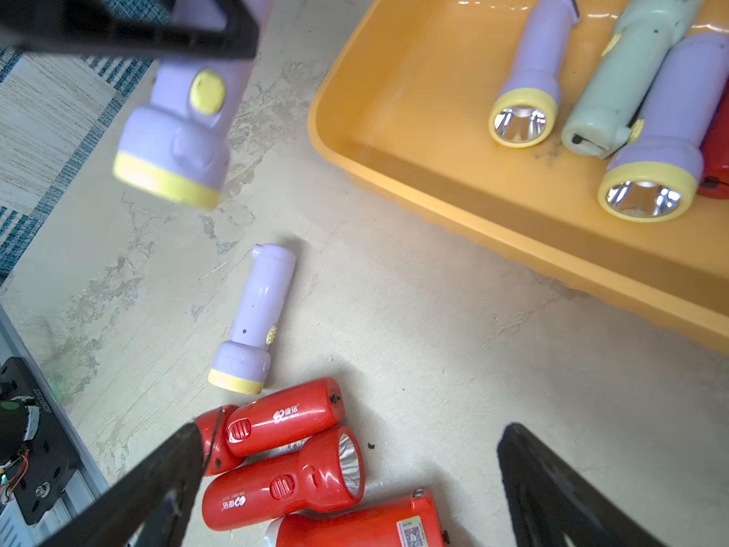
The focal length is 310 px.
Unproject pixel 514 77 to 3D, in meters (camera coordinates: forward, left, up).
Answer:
(0.237, -0.113, 0.139)

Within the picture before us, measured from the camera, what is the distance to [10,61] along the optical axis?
16.79 inches

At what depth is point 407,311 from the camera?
0.848ft

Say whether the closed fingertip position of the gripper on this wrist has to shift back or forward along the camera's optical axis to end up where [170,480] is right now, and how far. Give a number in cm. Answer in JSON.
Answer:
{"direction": "back", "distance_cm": 1.8}

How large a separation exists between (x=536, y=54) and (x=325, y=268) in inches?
9.26

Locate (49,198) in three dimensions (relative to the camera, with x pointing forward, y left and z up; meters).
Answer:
(0.521, 0.562, 0.125)

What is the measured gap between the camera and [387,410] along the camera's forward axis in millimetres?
241

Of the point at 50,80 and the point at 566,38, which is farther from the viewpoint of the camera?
the point at 50,80

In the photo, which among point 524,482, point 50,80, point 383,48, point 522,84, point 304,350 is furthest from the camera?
point 50,80

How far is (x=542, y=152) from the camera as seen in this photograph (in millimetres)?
258

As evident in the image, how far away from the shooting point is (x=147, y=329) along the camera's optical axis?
34.0 cm

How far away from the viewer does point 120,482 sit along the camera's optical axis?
0.225 ft

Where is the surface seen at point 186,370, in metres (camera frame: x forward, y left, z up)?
(0.309, 0.184, -0.093)

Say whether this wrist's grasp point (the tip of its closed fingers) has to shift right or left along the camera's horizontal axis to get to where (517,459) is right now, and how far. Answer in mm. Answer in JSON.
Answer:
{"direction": "right", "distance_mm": 47}

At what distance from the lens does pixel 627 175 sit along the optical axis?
197mm

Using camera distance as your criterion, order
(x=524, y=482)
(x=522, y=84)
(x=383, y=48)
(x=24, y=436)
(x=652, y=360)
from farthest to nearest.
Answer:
(x=24, y=436)
(x=383, y=48)
(x=522, y=84)
(x=652, y=360)
(x=524, y=482)

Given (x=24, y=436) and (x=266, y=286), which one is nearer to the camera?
(x=266, y=286)

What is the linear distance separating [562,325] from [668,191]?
9.6cm

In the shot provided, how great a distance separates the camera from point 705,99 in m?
0.202

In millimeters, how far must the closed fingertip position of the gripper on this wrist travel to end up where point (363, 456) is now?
163

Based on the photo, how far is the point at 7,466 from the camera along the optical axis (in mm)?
321

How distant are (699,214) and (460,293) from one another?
16.1 cm

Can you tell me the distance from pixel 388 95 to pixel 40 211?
636 mm

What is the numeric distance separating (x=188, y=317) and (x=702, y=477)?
41.6cm

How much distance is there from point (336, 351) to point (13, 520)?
16.05 inches

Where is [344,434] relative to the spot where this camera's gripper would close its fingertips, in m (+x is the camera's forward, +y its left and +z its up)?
(0.123, 0.012, -0.057)

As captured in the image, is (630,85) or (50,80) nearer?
(630,85)
